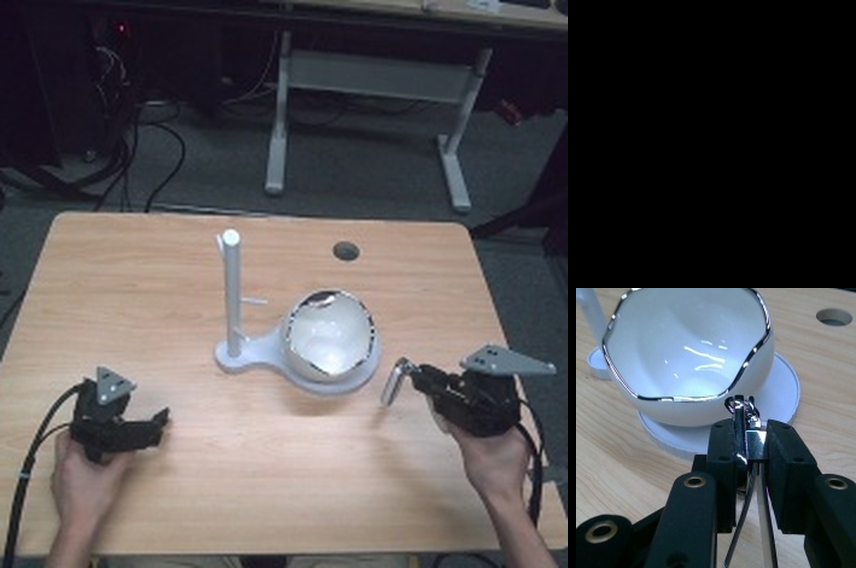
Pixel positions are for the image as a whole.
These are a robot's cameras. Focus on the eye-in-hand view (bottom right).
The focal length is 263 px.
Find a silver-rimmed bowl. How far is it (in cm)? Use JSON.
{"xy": [685, 355], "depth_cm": 26.1}
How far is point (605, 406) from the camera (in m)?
0.28
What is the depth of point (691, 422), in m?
0.20
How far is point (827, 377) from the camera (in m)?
0.29
